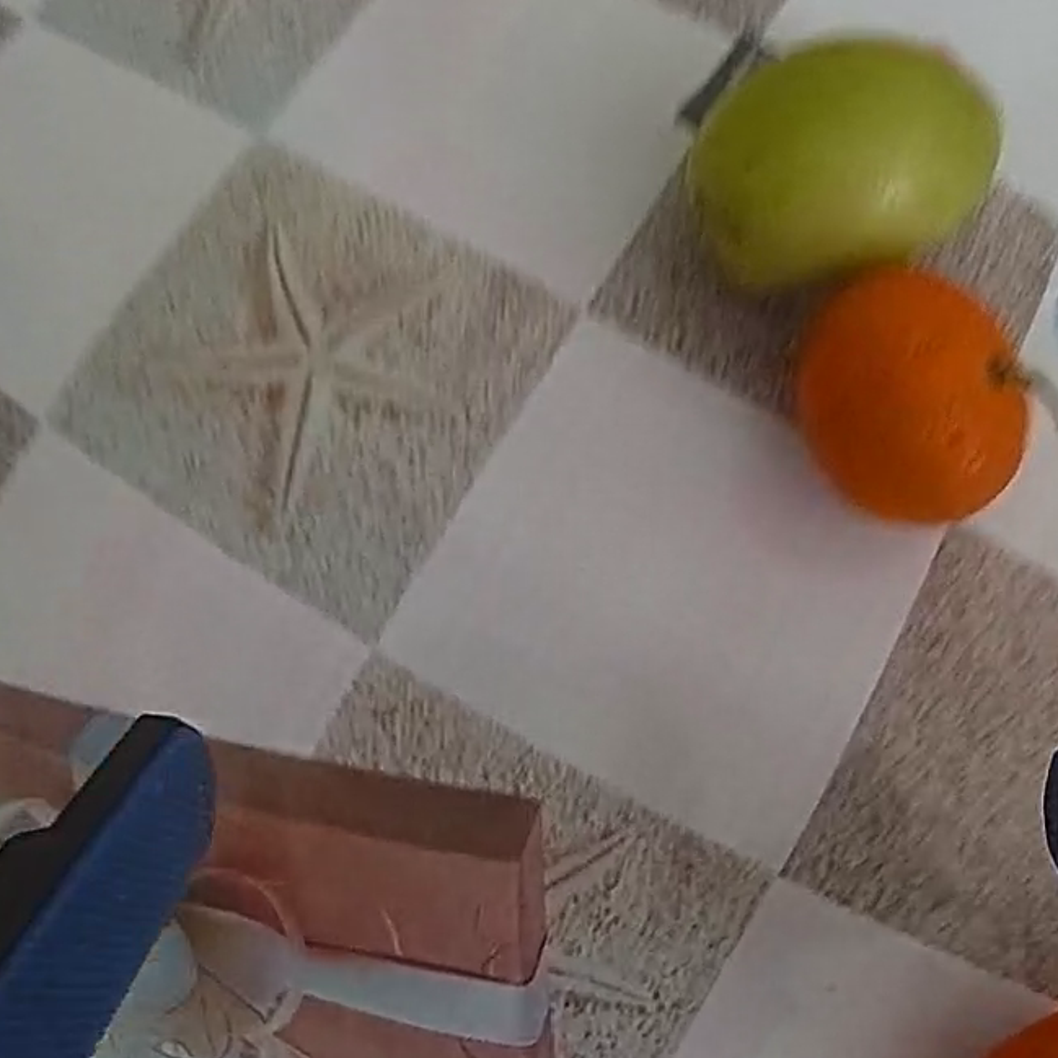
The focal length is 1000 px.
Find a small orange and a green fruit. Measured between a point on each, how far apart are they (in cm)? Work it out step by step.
Small orange: at (908, 382), depth ≈ 12.3 cm
Green fruit: at (845, 154), depth ≈ 12.7 cm
Offset in the image plane ≈ 3.1 cm
Depth offset = 12.7 − 12.3 = 0.4 cm
Distance = √(offset in the image plane² + depth offset²) = √(3.1² + 0.4²) = 3.1 cm
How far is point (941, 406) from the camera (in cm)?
12.3
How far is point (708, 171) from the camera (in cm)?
13.5
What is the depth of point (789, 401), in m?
0.152
